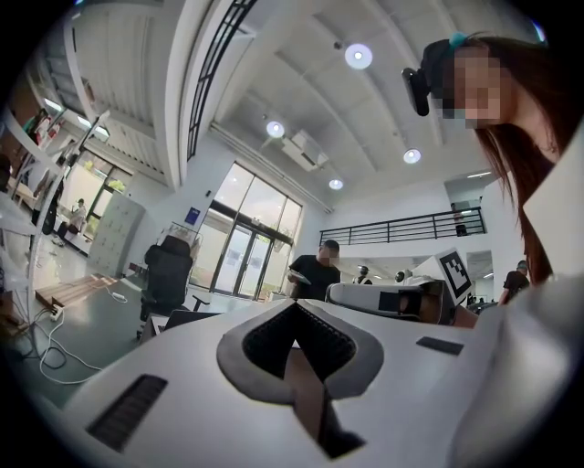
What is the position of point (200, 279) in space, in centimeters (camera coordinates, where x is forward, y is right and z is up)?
(338.7, -266.5, -134.5)

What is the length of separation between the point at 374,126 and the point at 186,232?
6446 mm

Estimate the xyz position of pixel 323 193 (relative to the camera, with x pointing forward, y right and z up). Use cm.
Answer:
(666.9, 148.8, 194.5)

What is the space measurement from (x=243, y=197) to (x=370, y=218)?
4771mm

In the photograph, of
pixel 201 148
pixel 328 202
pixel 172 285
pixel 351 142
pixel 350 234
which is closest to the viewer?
pixel 172 285

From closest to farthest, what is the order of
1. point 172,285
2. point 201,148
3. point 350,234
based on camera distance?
1. point 172,285
2. point 201,148
3. point 350,234

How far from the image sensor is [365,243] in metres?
4.692

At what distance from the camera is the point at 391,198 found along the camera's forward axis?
14.786ft

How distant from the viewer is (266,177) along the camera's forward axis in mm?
5177

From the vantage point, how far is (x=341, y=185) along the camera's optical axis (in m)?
5.106

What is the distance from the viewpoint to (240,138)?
13.684 feet

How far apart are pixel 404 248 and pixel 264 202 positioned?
507.3cm

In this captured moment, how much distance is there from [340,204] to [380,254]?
3107mm

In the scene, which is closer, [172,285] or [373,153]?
[172,285]

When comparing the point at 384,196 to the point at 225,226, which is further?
the point at 384,196

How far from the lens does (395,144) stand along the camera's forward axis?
372.1cm

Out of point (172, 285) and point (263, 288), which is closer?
point (172, 285)

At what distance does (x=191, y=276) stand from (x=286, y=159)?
541.9 cm

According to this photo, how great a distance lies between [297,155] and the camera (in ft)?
14.637

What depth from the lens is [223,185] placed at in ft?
13.490

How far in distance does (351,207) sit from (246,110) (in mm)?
5582

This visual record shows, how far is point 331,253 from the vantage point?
123.4 centimetres

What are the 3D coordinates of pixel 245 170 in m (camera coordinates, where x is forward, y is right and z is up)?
(4.697, -1.801, 2.284)
